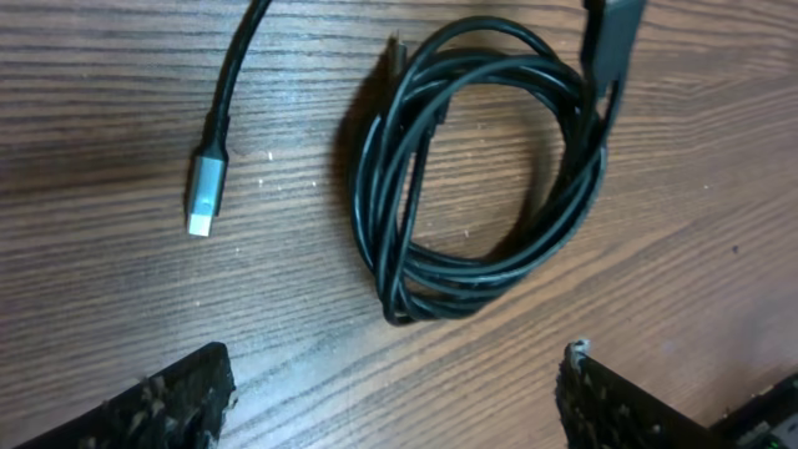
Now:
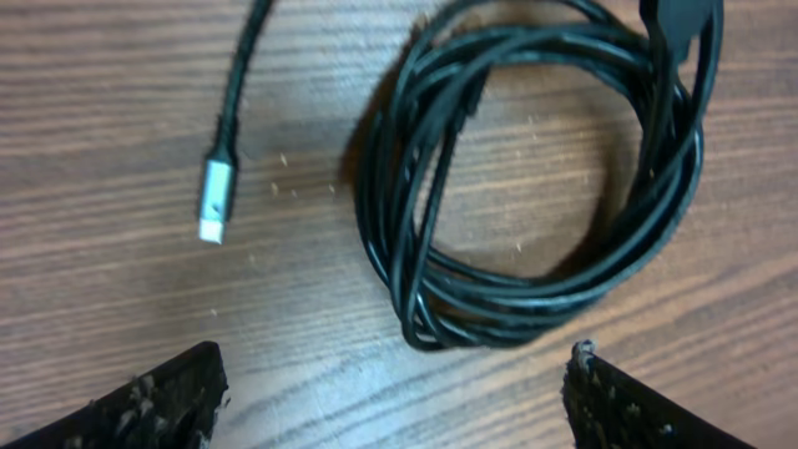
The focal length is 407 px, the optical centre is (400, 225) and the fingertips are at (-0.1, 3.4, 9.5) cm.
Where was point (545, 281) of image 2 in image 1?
[490, 261]
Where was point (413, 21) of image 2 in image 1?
[389, 34]
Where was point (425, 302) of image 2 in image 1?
[402, 283]
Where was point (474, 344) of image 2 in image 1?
[435, 317]
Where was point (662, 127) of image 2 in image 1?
[585, 141]
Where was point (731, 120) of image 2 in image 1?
[617, 132]
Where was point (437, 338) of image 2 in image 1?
[408, 314]
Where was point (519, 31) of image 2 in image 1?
[487, 59]
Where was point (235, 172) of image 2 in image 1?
[225, 168]
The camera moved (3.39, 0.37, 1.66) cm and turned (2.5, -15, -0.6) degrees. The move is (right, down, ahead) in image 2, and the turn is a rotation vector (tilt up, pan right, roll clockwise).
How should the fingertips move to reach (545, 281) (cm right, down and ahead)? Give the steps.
Same point in image 1: (490, 261)
Lens distortion: small
Corrected for the turn = (490, 261) rotated by (-2.5, 15, 0.6) degrees = (612, 285)
Parallax in x = 612 − 545 = 67 px
Pixels from centre = 612 − 400 = 212 px
Depth = (focal length × move right − pixels from centre × move ahead) ÷ parallax = (407 × 3.39 − 212 × 1.66) ÷ 67 = (1379.73 − 351.92) ÷ 67 = 1027.81 ÷ 67 = 15.3 cm
Right of the camera = (x − centre x) × depth ÷ focal length = (545 − 400) × 15.3 ÷ 407 = 5.5 cm
Down from the camera = (y − centre y) × depth ÷ focal length = (281 − 225) × 15.3 ÷ 407 = 2.1 cm
From the fingertips = (right, down, depth) − fingertips = (5.5, 2.1, 15.3) − (-0.1, 3.4, 9.5) = (5.6, -1.3, 5.8) cm
Between the fingers? no
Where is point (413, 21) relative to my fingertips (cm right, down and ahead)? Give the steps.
Same point in image 1: (389, 34)
Lens distortion: small
Corrected for the turn = (389, 34) rotated by (-2.5, 15, 0.6) degrees = (498, 51)
Parallax in x = 498 − 413 = 85 px
Pixels from centre = 498 − 400 = 98 px
Depth = (focal length × move right − pixels from centre × move ahead) ÷ parallax = (407 × 3.39 − 98 × 1.66) ÷ 85 = (1379.73 − 162.68) ÷ 85 = 1217.05 ÷ 85 = 14.3 cm
Right of the camera = (x − centre x) × depth ÷ focal length = (413 − 400) × 14.3 ÷ 407 = 0.5 cm
Down from the camera = (y − centre y) × depth ÷ focal length = (21 − 225) × 14.3 ÷ 407 = -7.2 cm
From the fingertips = (right, down, depth) − fingertips = (0.5, -7.2, 14.3) − (-0.1, 3.4, 9.5) = (0.6, -10.6, 4.8) cm
Between the fingers? no
